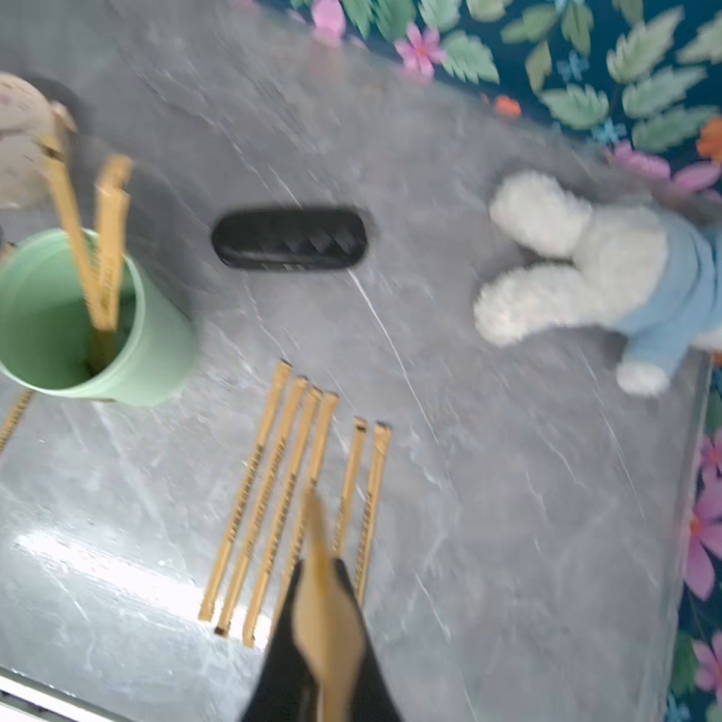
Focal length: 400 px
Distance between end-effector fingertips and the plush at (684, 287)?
441 millimetres
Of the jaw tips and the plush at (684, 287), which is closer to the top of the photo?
the plush at (684, 287)
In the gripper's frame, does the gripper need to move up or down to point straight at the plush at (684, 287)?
down
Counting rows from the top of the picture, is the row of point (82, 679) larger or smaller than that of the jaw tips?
larger
